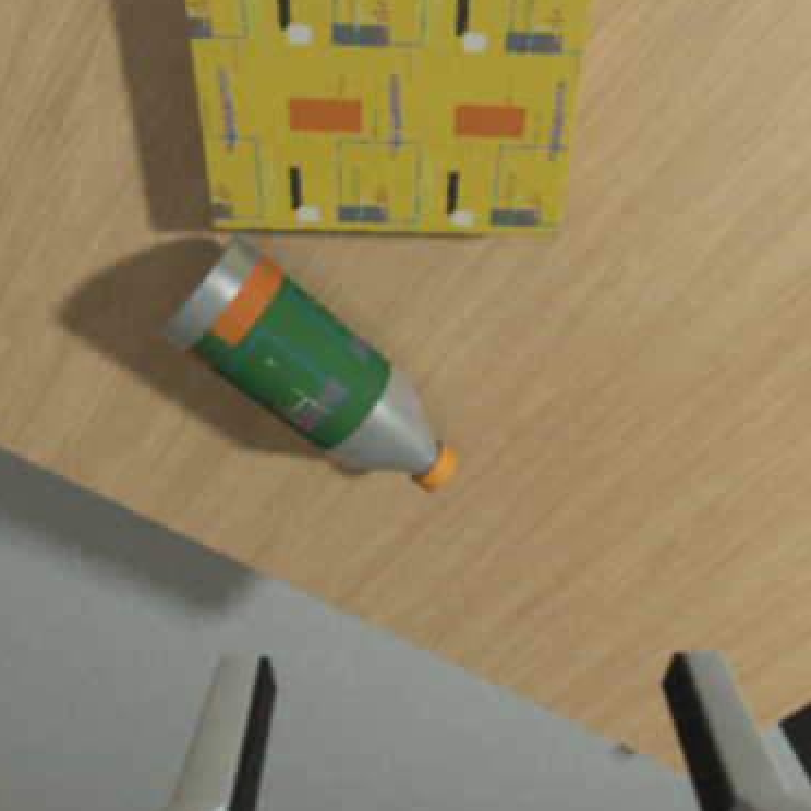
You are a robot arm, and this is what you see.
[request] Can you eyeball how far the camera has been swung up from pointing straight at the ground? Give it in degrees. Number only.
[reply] 30
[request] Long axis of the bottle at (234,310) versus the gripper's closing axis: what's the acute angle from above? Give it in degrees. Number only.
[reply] 44
